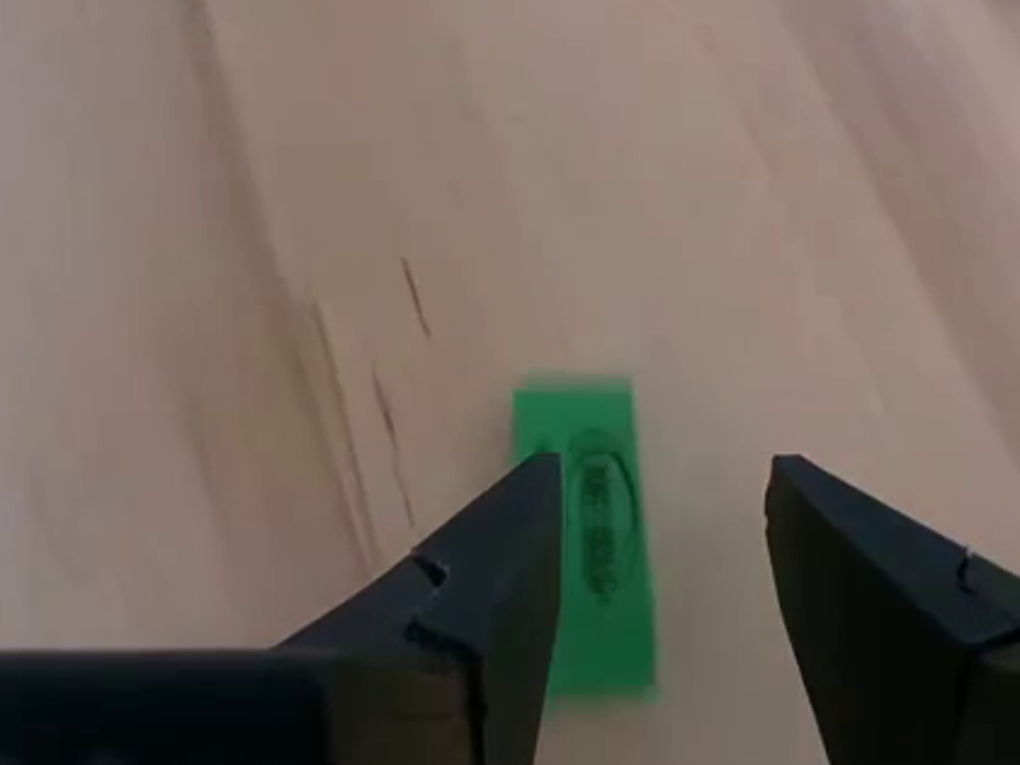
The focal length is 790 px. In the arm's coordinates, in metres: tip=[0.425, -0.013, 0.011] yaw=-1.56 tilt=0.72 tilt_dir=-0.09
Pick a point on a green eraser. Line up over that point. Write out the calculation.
Green eraser: at (593, 533)
Spot straight below the gripper: (655, 501)
Offset right in the picture ≈ -0.009 m
Offset up in the picture ≈ -0.005 m
Picture right, in the arm's axes = (cos(yaw), sin(yaw)) = (cos(-1.56), sin(-1.56)) = (0.011, -1.000)
Picture up, in the arm's axes = (-sin(yaw), cos(yaw)) = (1.000, 0.011)
Move = offset right × picture right + offset up × picture up = -0.009 × (0.011, -1.000) + (-0.005) × (1.000, 0.011) = (-0.005, 0.009) m
Goal = tip + move = (0.425, -0.013) + (-0.005, 0.009) = (0.420, -0.004) m
Distance to move = √((-0.005)² + 0.009²) = 0.010 m
Already lined up (within 0.02 m)? 0.010 < 0.02, so yes
